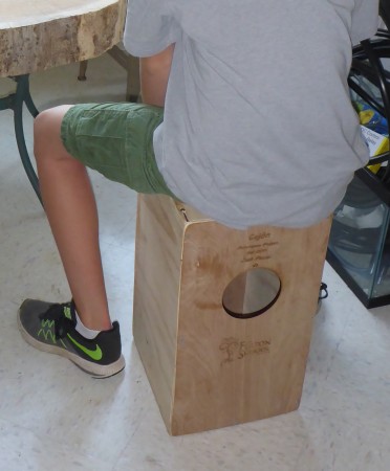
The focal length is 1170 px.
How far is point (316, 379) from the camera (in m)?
2.540
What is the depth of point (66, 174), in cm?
232.5
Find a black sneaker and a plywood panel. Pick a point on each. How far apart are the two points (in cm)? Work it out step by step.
Black sneaker: at (68, 339), depth ≈ 250.8 cm
Plywood panel: at (203, 332), depth ≈ 226.1 cm
Difference across the image ≈ 28.9 cm
Depth difference = 250.8 − 226.1 = 24.7 cm
Total distance = √(difference across the image² + depth difference²) = √(28.9² + 24.7²) = 38.0 cm
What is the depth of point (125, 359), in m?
2.548
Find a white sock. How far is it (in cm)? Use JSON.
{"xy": [84, 329], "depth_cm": 249.0}
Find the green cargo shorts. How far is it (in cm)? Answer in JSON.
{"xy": [116, 142], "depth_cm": 217.5}
